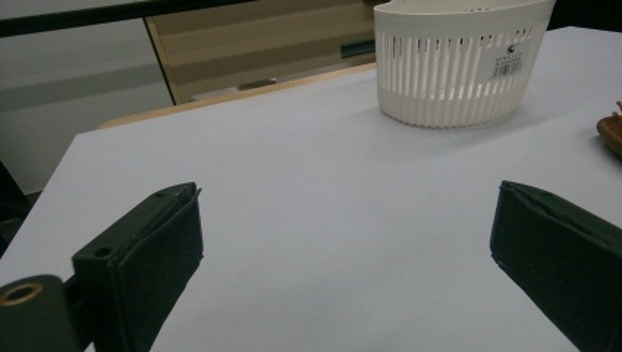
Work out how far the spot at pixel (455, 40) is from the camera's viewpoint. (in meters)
0.252 m
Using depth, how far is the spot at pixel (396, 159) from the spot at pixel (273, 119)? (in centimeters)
15.4 cm
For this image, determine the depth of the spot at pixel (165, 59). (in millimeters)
1275 mm
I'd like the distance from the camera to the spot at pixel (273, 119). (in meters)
0.359 m
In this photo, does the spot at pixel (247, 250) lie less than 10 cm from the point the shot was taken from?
nope
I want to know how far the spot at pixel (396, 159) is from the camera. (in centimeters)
26.7 cm
